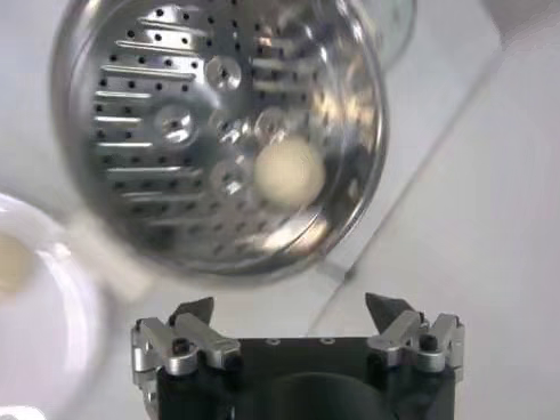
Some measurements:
Along the viewing direction, how far away is pixel (492, 297) in centimetres? No need to be exact. Leave out the unit. -> 56
Estimate the camera's range to pixel (80, 364). Use centimetres. No need to be exact. Leave out the unit. -> 47
Camera distance of pixel (123, 132) in centimetres? No need to be exact. Leave out the unit. -> 34
the depth at pixel (229, 303) in centimetres? No need to be exact. Leave out the unit. -> 54
Quick one: pixel (265, 259) or pixel (287, 393), which is farther out from the camera? -> pixel (265, 259)
Q: distance between pixel (229, 303) and pixel (492, 297) in centimetres? No need to be exact. Leave out the unit. -> 39
the depth at pixel (280, 101) in centimetres? No need to be exact. Leave out the unit. -> 39
Estimate how far pixel (287, 393) lies from pixel (265, 259) in the physical scene. Use centimetres. No need to be exact. Leave out the unit. -> 26
